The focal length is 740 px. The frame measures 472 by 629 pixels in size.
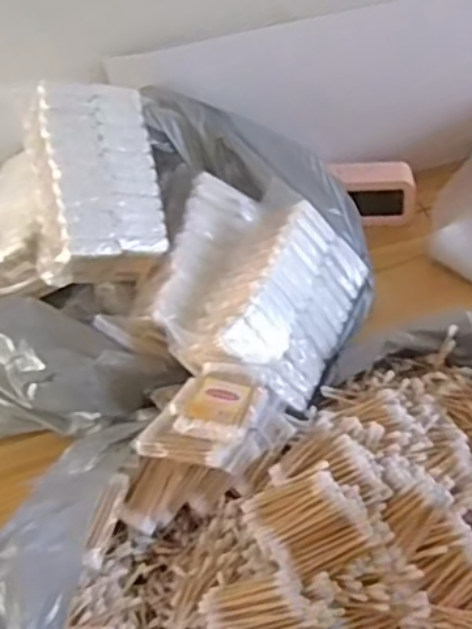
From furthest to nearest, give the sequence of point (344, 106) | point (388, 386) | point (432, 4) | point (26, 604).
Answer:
1. point (344, 106)
2. point (432, 4)
3. point (388, 386)
4. point (26, 604)

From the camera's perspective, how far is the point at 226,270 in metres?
0.75

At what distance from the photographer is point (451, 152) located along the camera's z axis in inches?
43.04

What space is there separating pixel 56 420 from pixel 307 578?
28.6 cm

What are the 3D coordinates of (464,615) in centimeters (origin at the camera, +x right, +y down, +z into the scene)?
(16.7, 21.9, 55.2)

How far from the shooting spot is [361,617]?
1.812 ft

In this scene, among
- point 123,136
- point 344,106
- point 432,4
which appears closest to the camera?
point 123,136

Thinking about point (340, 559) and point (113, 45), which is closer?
point (340, 559)

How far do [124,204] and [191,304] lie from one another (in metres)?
0.12

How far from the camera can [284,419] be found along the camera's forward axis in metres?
0.65

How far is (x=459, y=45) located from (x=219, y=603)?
31.53 inches

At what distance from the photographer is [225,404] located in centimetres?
60.6

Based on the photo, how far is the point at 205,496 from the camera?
0.63m

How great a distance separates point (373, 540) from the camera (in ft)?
1.81

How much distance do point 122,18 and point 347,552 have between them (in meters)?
0.89

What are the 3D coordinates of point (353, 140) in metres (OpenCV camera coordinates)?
(0.184, -0.272, 1.134)

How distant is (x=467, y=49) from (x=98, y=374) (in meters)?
0.69

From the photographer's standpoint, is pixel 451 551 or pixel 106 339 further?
pixel 106 339

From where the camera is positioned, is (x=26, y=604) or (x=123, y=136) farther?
(x=123, y=136)

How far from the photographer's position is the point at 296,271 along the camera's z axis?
0.71 metres

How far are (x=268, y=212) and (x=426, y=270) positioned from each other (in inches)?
11.26

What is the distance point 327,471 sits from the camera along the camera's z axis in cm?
58.2

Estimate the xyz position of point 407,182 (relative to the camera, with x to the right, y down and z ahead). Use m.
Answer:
(0.232, -0.179, 0.983)
